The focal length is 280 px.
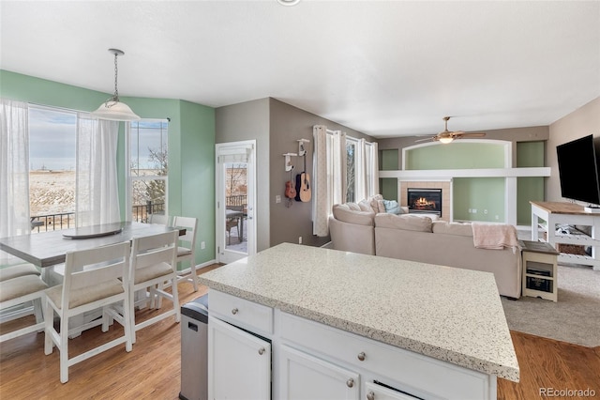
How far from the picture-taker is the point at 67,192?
11.9ft

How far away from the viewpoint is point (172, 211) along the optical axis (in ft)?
13.9

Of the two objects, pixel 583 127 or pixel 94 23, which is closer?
pixel 94 23

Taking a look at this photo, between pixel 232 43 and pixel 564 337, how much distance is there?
12.9 ft

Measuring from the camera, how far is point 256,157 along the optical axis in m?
4.30

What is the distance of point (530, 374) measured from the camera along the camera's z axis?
2072mm

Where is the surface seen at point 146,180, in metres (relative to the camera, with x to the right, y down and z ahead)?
(-2.31, -0.29, 4.27)

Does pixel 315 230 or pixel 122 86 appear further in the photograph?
pixel 315 230

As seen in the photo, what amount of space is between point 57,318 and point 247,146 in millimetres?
3004

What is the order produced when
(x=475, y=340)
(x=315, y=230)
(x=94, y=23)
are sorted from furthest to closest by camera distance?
(x=315, y=230), (x=94, y=23), (x=475, y=340)

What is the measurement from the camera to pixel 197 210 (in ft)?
14.9

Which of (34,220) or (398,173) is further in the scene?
(398,173)

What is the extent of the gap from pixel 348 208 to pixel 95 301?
12.3 ft

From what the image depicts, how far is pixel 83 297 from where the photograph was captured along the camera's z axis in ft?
7.04

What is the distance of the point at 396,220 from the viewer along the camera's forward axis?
3.96 m

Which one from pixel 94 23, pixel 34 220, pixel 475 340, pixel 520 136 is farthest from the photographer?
pixel 520 136

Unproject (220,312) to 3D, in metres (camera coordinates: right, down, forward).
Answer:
(-0.40, 0.57, 1.44)

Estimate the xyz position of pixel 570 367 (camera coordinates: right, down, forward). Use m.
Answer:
(2.03, 1.26, 2.13)

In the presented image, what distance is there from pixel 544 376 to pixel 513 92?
3.62m

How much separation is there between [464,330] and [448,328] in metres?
0.05

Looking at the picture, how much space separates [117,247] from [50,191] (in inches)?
85.2

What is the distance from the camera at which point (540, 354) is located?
7.52 feet

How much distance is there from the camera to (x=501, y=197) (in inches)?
297
